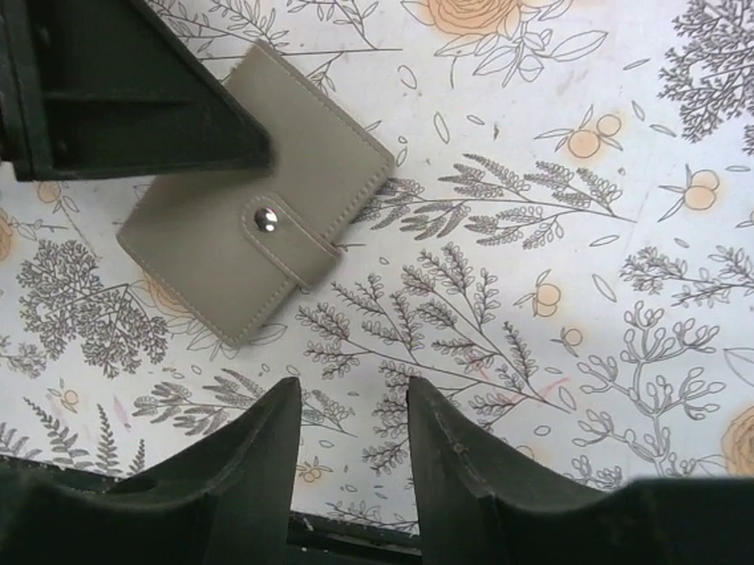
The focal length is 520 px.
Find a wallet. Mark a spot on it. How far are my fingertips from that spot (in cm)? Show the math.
Where the fingertips would meet: pixel (352, 393), depth ≈ 14.9 cm
Wallet: pixel (228, 239), depth ≈ 21.9 cm
Ahead = object depth − fingertip depth = 21.9 − 14.9 = 7.0 cm
Right of the fingertips ≈ -5.3 cm
Down from the fingertips ≈ -5.5 cm
Straight-line distance = √(ahead² + right² + down²) = √(7.0² + (-5.3)² + (-5.5)²) = 10.4 cm
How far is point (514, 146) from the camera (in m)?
0.21
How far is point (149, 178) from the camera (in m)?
0.24
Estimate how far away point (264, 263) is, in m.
0.22
